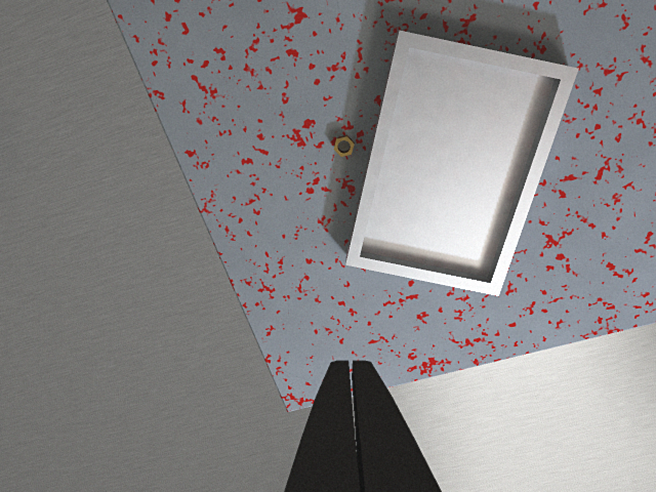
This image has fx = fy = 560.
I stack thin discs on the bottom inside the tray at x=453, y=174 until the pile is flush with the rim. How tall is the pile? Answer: 11 mm.
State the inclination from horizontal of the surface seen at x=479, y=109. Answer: 0 deg.
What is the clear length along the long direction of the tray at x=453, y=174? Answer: 146 mm.
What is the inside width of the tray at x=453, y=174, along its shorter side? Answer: 98 mm.
